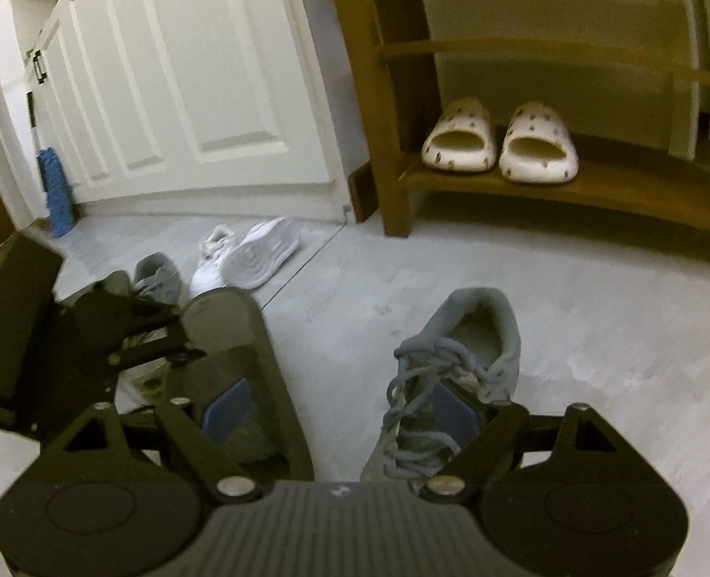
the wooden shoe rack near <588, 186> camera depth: 36.8 cm.
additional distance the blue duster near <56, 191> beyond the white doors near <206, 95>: 57.1 cm.
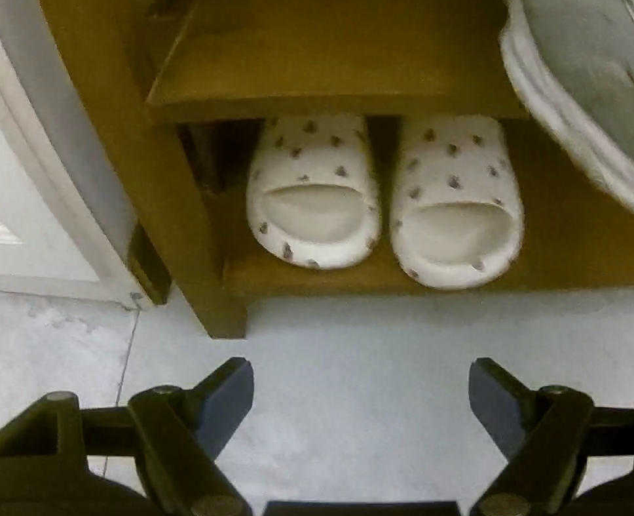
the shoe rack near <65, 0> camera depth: 17.0 cm.
